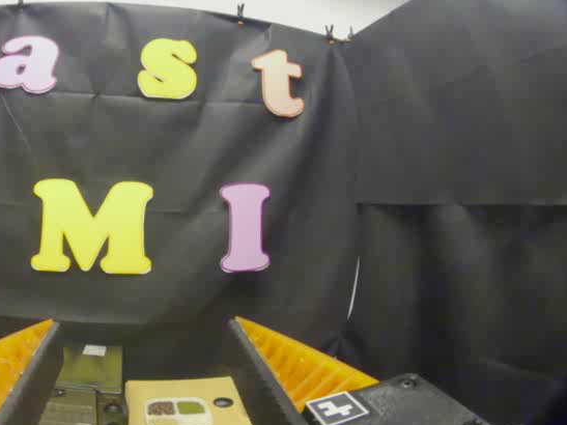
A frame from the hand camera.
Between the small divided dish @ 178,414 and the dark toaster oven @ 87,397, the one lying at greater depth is the small divided dish.
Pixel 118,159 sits 87 cm from the camera.
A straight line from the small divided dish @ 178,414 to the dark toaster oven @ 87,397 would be 31 cm long.
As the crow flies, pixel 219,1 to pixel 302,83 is 47 cm.
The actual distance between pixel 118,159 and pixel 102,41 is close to 45 cm.
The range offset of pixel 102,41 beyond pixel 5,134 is 12 cm.
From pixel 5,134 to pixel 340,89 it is 117 cm.
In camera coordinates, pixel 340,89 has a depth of 119 cm.
